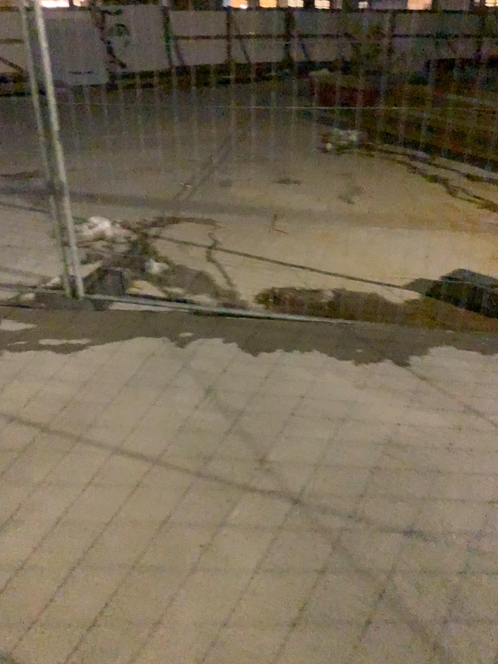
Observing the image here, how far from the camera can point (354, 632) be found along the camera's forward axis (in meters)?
1.52

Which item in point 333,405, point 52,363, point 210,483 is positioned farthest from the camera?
point 52,363

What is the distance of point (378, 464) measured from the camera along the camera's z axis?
2.15m

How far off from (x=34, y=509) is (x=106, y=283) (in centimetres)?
226

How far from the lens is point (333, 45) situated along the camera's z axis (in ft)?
8.81

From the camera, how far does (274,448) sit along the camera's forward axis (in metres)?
2.26

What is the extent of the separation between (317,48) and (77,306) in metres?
2.14

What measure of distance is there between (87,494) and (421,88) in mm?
2330

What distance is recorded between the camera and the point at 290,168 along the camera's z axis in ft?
10.1

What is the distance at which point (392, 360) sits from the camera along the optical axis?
9.35 ft

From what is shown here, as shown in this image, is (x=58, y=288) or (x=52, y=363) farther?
(x=58, y=288)

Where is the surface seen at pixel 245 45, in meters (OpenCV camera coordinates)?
(-0.02, -1.42, 2.78)

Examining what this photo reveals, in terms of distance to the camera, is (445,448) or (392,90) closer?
(445,448)

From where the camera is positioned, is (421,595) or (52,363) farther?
(52,363)

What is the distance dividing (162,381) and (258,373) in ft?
1.54

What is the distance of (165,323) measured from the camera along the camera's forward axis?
3406mm

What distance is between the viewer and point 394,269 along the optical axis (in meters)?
4.43

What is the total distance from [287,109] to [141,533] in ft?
7.01

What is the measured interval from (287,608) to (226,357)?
4.96 feet

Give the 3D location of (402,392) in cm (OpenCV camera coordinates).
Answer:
(70, 27, 259)

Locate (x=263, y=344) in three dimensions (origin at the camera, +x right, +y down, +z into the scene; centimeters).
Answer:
(8, 7, 307)

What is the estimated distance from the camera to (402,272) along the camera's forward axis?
4389 mm

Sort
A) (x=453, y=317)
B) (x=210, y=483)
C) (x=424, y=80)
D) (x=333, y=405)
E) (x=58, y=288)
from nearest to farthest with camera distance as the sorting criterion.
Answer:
(x=210, y=483), (x=333, y=405), (x=424, y=80), (x=453, y=317), (x=58, y=288)
